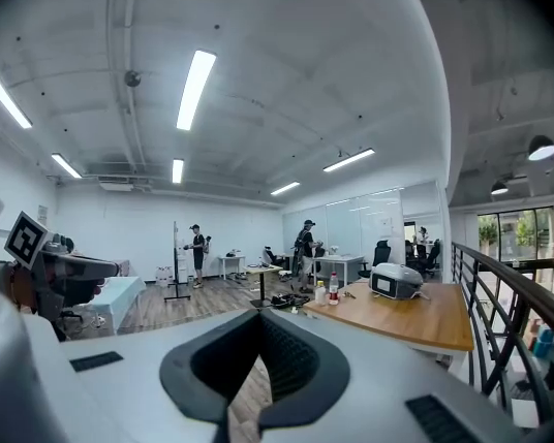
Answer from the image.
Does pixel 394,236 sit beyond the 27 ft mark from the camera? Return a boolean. false
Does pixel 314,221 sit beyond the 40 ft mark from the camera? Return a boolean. false
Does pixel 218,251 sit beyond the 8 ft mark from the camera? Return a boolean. true
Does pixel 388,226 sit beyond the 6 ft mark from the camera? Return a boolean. true
